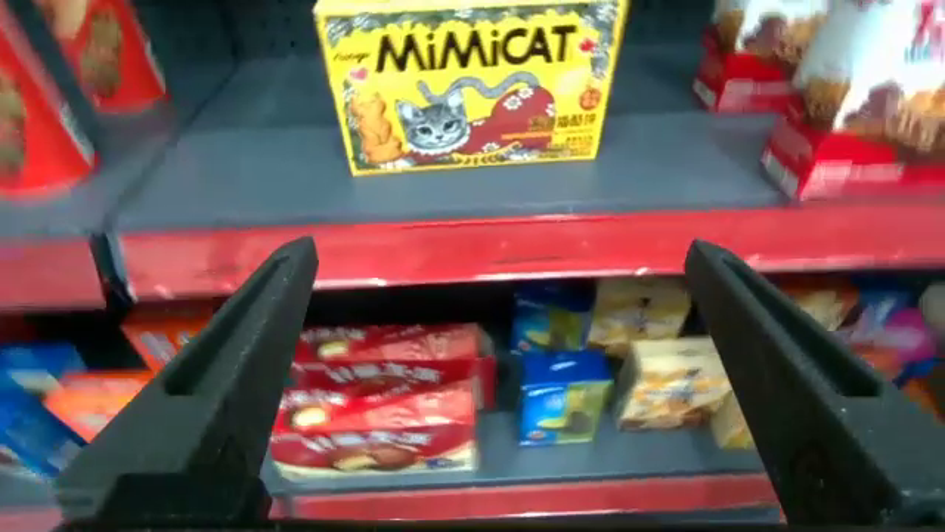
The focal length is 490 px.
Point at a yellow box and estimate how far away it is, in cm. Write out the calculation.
Pixel: (470, 80)
Edge pixels: (331, 87), (610, 87)
Span in the image = 610 - 331 = 279 px
Real span ≈ 17.6 cm
Depth = focal length × real span / span in the image = 490 × 17.6 / 279 = 30.9 cm
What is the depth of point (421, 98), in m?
0.30
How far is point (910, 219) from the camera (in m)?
0.31
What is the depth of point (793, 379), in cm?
8.3
